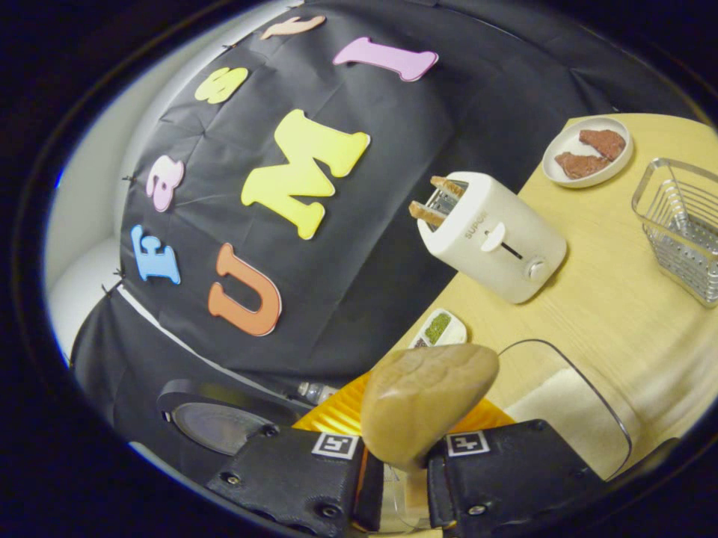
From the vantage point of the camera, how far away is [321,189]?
60.9 cm

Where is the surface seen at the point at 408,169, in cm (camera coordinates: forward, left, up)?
(54.1, -11.4, 28.1)

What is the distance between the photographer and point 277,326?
74.7 cm

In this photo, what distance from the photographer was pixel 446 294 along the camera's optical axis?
0.518 meters

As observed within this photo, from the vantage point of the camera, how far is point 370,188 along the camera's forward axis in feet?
1.904

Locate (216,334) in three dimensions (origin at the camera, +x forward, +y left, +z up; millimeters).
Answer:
(757, 545, -266)

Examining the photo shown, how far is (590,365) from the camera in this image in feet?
0.434

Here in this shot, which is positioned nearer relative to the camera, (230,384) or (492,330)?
(492,330)

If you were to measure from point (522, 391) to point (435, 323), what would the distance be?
279 mm

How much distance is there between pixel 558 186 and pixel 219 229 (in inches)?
35.78

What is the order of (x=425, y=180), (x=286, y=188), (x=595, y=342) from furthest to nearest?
(x=286, y=188) → (x=425, y=180) → (x=595, y=342)

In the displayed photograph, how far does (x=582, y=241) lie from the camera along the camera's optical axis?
8.54 inches

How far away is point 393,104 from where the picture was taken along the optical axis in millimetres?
477

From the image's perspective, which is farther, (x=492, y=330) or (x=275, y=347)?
(x=275, y=347)

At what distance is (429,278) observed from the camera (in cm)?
63.0

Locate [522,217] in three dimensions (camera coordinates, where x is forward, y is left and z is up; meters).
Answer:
(0.215, -0.176, 0.067)

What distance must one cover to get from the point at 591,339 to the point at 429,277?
19.13 inches

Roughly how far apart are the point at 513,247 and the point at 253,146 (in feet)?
2.432

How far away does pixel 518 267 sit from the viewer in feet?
0.792

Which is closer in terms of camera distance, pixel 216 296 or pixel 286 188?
pixel 286 188

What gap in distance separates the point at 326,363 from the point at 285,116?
35.44 inches

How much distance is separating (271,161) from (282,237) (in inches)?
10.24

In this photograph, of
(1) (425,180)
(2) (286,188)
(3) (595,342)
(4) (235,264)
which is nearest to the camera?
(3) (595,342)
